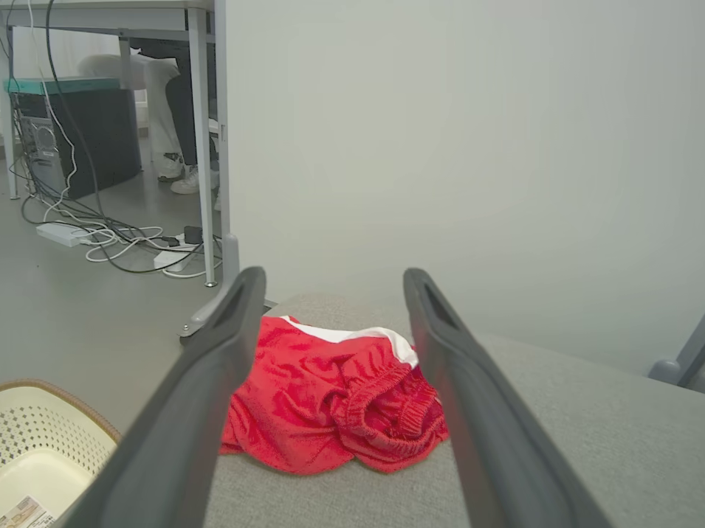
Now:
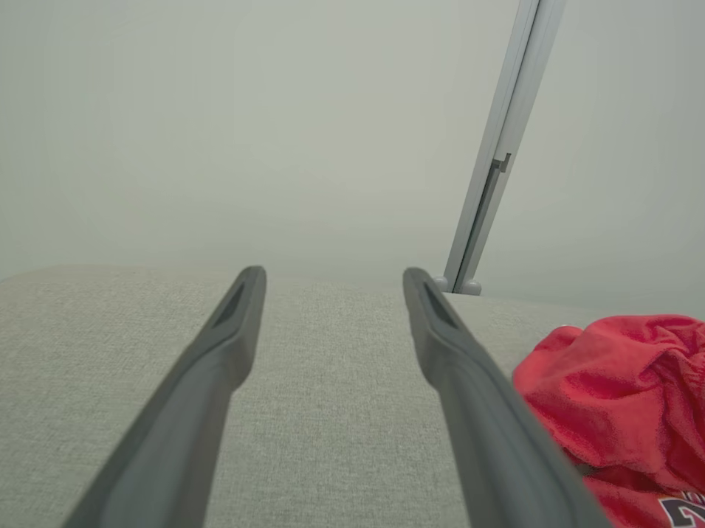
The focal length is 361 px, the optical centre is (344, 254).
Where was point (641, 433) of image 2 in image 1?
out of view
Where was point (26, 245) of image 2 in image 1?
[268, 256]
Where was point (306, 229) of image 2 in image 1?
[522, 283]
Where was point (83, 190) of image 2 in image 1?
[324, 219]
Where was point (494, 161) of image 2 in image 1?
out of view
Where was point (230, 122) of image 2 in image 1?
[469, 175]
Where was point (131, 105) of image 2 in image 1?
[381, 154]
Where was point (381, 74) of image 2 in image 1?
[647, 140]
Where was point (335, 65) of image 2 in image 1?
[595, 128]
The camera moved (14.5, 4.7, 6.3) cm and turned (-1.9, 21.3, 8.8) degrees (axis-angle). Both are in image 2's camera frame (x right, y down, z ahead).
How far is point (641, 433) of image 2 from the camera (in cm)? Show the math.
Match in image 1: out of view, so can't triangulate
Depth ≈ 19.6 cm
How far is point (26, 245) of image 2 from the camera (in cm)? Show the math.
Match in image 1: (268, 256)
Lens distortion: too large to triangulate
Depth ≈ 70.7 cm
